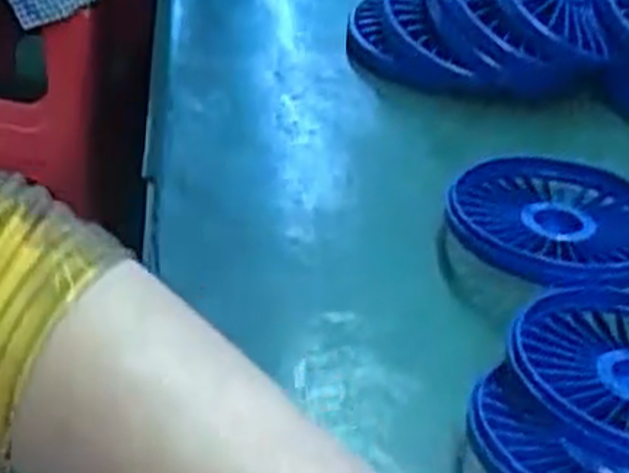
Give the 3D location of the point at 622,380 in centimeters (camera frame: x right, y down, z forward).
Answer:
(10.4, 4.9, 36.0)

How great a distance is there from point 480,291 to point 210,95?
0.176 meters

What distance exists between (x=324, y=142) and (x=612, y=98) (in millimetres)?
141

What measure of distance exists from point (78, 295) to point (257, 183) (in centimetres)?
18.9

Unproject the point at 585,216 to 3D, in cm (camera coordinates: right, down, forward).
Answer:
(11.0, -0.8, 43.2)

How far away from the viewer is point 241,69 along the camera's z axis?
519 mm

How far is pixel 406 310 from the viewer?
0.413 meters

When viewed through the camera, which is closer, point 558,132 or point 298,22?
point 558,132

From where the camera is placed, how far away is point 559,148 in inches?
18.93

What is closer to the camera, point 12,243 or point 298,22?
point 12,243

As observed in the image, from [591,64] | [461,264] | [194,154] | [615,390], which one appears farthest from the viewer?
[591,64]

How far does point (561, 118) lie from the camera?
0.504m

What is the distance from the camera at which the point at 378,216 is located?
1.475 feet

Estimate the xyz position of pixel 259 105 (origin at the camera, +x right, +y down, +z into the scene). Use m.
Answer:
(-0.027, -0.063, 0.499)

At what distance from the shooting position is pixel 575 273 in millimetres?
400

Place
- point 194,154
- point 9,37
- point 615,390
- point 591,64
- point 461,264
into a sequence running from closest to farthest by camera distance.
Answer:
point 615,390, point 461,264, point 194,154, point 591,64, point 9,37

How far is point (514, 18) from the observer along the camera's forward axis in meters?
0.523

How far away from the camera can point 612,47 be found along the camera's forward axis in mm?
523

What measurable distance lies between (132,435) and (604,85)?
1.113 feet

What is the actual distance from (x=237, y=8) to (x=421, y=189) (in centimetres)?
17.2

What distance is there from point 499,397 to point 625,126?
20.4cm

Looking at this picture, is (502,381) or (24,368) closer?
(24,368)

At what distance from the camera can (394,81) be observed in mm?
528
